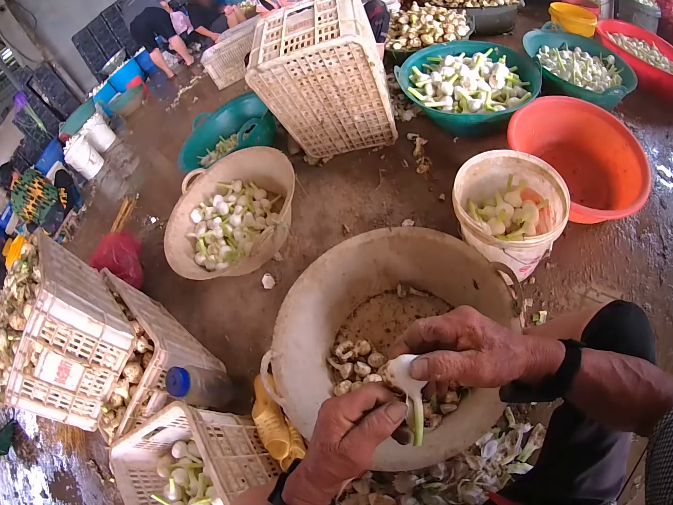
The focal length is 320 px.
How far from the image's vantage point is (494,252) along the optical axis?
0.63 meters

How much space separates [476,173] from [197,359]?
890 millimetres

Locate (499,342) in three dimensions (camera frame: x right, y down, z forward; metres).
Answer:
(0.137, 0.076, 0.234)

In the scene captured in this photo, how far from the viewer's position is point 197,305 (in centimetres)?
105.3

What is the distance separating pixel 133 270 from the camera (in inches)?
40.53

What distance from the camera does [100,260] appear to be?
0.95 m

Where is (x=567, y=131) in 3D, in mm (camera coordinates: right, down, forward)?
(777, -410, 796)

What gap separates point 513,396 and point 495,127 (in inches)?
37.80

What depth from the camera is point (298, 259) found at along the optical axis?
98.7 cm

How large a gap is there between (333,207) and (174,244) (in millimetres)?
590

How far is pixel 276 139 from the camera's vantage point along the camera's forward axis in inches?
54.66

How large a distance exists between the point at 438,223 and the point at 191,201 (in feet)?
3.03

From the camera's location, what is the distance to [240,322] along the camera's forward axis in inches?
37.55

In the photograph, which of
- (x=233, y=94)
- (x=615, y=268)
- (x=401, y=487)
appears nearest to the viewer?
(x=401, y=487)

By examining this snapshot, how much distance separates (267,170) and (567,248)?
103.6 cm

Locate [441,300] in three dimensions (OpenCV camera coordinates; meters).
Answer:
(0.273, 0.125, 0.784)

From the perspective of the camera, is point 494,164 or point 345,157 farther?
point 345,157

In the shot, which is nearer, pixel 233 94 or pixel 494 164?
pixel 494 164

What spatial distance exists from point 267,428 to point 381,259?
51.3 centimetres

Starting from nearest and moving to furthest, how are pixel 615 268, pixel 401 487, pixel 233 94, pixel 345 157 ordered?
pixel 401 487, pixel 615 268, pixel 345 157, pixel 233 94

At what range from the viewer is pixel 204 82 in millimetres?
2454

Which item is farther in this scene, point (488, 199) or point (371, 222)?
point (371, 222)

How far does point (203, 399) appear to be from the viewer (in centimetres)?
67.8
